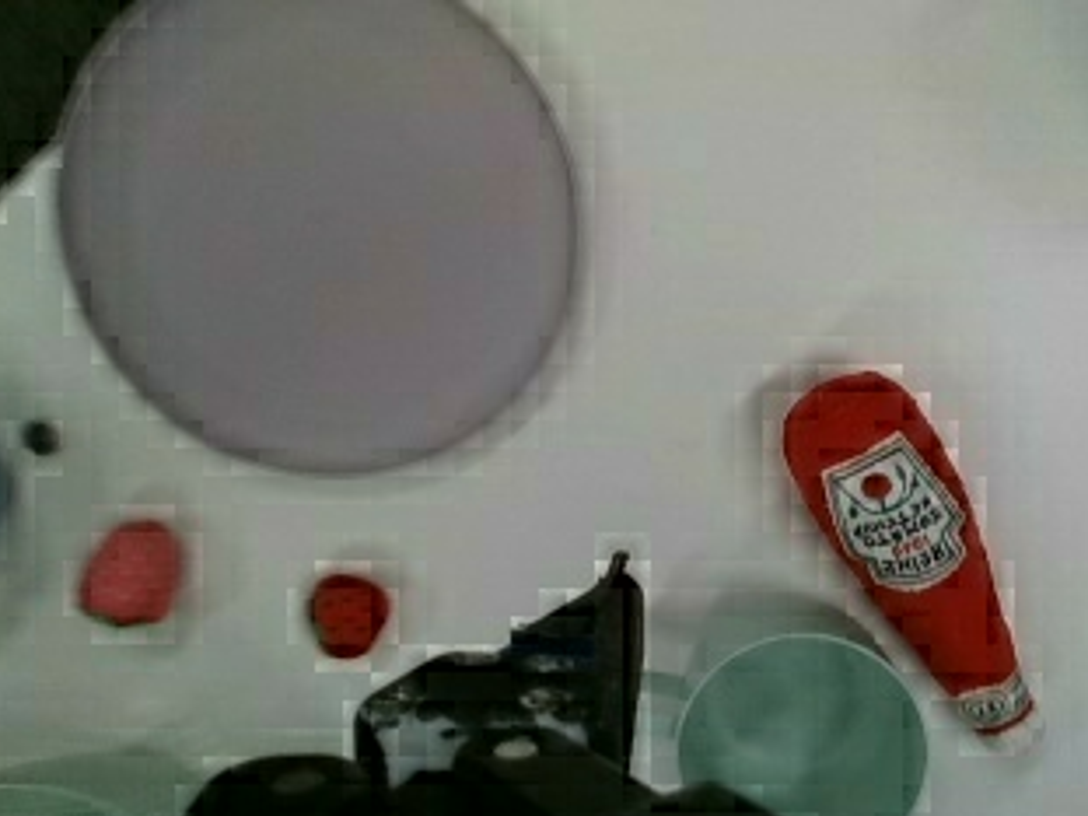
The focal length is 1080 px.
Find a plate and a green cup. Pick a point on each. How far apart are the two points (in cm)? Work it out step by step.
Plate: at (316, 225), depth ≈ 50.5 cm
Green cup: at (802, 737), depth ≈ 53.7 cm
Offset in the image plane ≈ 33.9 cm
Depth offset = 53.7 - 50.5 = 3.2 cm
Straight-line distance = sqrt(offset in the image plane^2 + depth offset^2) = sqrt(33.9^2 + 3.2^2) = 34.1 cm
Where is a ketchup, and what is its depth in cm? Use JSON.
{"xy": [907, 544], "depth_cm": 49.3}
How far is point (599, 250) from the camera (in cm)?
52.7
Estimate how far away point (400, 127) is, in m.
0.502
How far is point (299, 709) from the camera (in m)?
0.530
